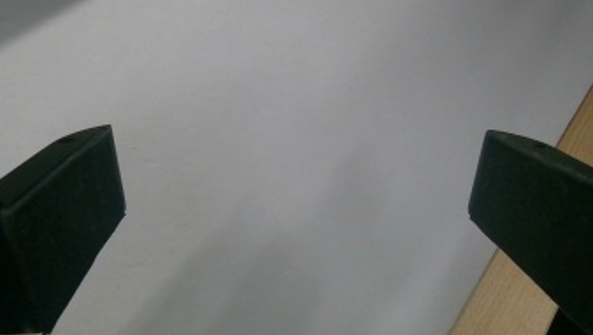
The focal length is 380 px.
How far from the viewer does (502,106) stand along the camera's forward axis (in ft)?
0.60

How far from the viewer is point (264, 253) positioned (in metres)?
0.14

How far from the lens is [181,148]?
0.15 meters

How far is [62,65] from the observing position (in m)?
0.17

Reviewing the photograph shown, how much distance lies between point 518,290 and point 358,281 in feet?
0.19

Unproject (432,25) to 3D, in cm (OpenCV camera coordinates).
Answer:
(7.3, -7.7, 20.8)

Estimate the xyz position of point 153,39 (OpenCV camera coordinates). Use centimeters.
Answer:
(-7.2, -6.4, 18.4)

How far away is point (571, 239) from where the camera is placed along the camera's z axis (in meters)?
0.07

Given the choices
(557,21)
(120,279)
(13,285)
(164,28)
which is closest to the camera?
(13,285)

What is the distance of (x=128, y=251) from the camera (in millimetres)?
132

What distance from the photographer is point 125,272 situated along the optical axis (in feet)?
0.42

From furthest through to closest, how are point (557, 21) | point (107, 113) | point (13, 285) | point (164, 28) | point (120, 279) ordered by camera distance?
point (557, 21), point (164, 28), point (107, 113), point (120, 279), point (13, 285)

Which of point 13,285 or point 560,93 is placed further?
point 560,93

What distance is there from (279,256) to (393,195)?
52mm

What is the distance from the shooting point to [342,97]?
6.97 inches

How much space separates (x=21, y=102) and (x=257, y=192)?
113mm

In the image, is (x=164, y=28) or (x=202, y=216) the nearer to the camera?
(x=202, y=216)

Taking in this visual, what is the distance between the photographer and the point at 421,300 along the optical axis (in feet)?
0.44

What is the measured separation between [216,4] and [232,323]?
0.16m

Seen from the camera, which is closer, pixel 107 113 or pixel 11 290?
pixel 11 290

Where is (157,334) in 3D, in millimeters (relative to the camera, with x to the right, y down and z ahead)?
(-45, 54, 121)

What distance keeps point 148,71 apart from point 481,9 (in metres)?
0.18

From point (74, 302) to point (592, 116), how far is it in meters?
0.23
